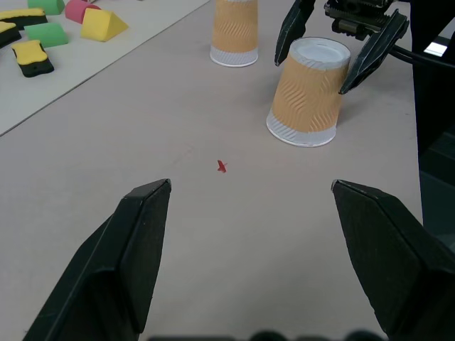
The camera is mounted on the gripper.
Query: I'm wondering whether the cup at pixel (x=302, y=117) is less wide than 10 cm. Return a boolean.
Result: True
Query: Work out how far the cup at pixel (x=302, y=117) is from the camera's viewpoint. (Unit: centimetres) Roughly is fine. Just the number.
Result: 28
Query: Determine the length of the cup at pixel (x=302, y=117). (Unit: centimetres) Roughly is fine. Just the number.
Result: 10
